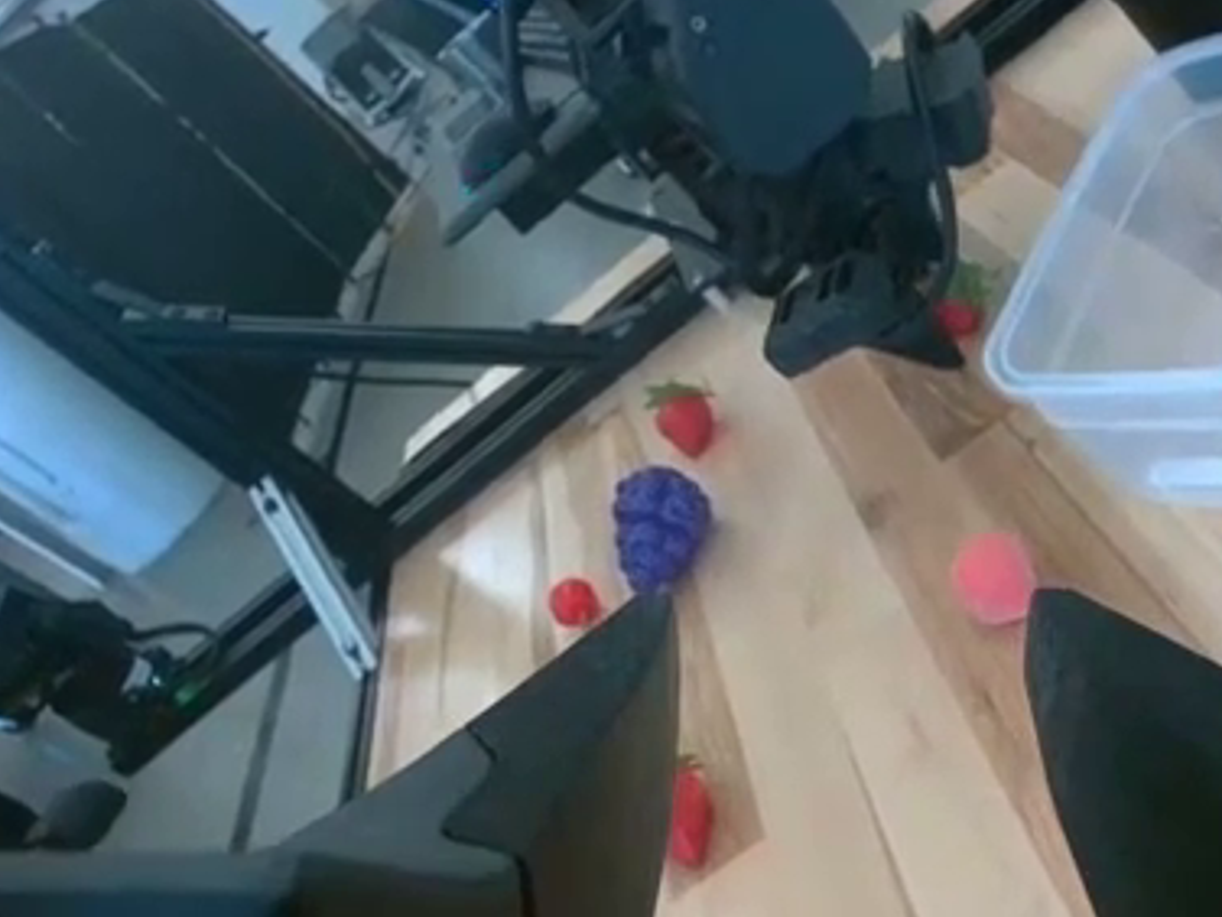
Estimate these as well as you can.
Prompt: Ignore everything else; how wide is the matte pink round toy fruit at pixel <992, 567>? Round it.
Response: Roughly 3 cm.

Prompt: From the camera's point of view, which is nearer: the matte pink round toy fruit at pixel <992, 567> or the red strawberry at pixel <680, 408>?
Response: The matte pink round toy fruit is the nearer one.

